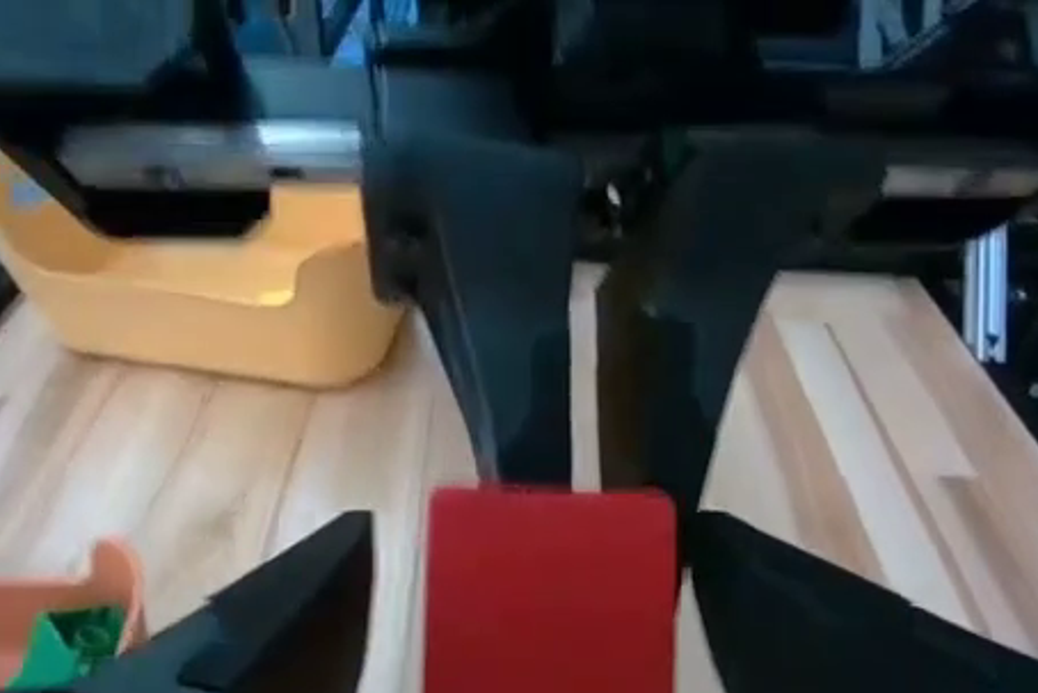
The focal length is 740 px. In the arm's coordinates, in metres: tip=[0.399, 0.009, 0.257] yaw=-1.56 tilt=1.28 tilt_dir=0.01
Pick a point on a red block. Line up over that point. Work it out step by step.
Red block: pixel (549, 561)
Spot straight below the gripper: (537, 547)
Offset right in the image: about 0.000 m
Offset up in the image: about -0.016 m
Image right, in the arm's axes = (cos(yaw), sin(yaw)) = (cos(-1.56), sin(-1.56)) = (0.011, -1.000)
Image up, in the arm's axes = (-sin(yaw), cos(yaw)) = (1.000, 0.011)
Move = offset right * image right + offset up * image up = 0.000 * (0.011, -1.000) + (-0.016) * (1.000, 0.011) = (-0.016, 0.000) m
Goal = tip + move = (0.399, 0.009) + (-0.016, 0.000) = (0.383, 0.009) m
Length of the move = sqrt((-0.016)^2 + 0.000^2) = 0.016 m
Lined up before the move (within 0.02 m)? 0.016 < 0.02, so yes
